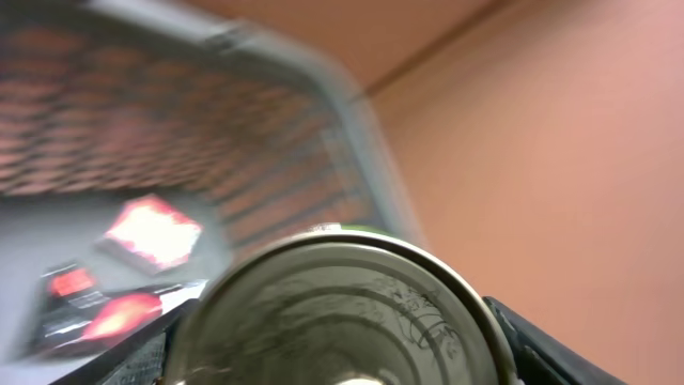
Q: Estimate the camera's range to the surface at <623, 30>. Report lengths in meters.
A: 0.512 meters
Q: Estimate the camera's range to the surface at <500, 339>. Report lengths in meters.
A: 0.078 meters
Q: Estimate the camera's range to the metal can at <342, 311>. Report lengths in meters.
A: 0.083 meters
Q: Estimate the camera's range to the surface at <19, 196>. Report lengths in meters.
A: 0.316 meters
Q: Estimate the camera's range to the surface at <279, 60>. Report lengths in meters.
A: 0.315 meters
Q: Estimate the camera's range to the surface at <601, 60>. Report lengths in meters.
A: 0.526 meters
